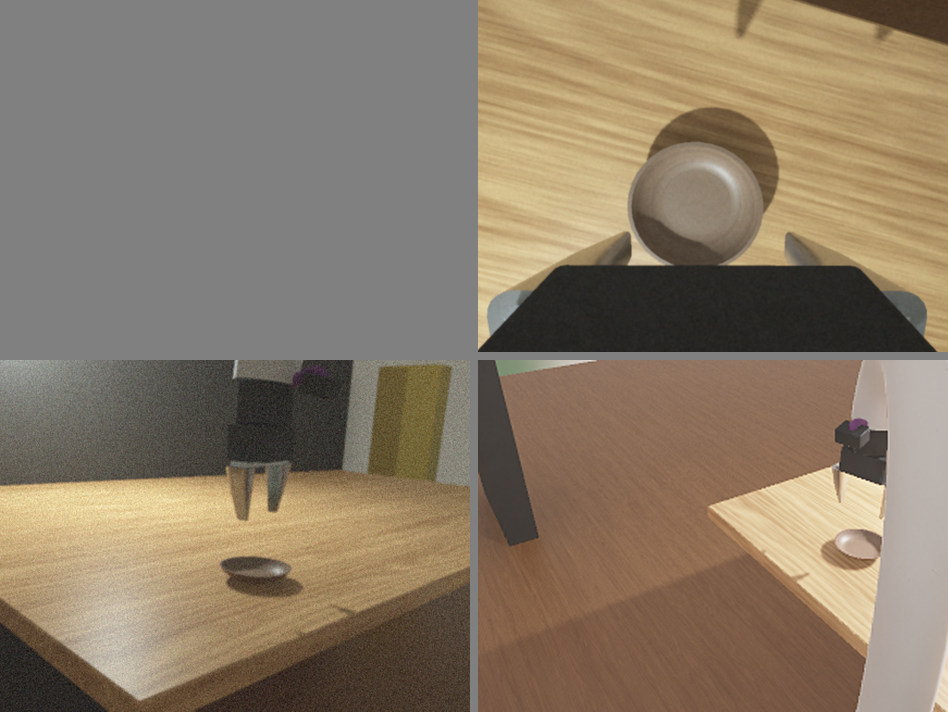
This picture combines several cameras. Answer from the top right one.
From the lens, the bowl at <694, 205> is about 9.6in away.
From the viewpoint of this photo, the spot at <653, 140> is 9.3in away.
From the viewpoint of this photo, the spot at <851, 49> is 8.8in away.
The depth at the spot at <645, 131> is 9.3in.
The actual distance between the spot at <645, 131> and the spot at <851, 49> is close to 6.2in.
Looking through the camera, the spot at <898, 170> is about 9.5in away.
Measured point to point, the bowl at <694, 205> and the spot at <898, 170> are 6.2in apart.
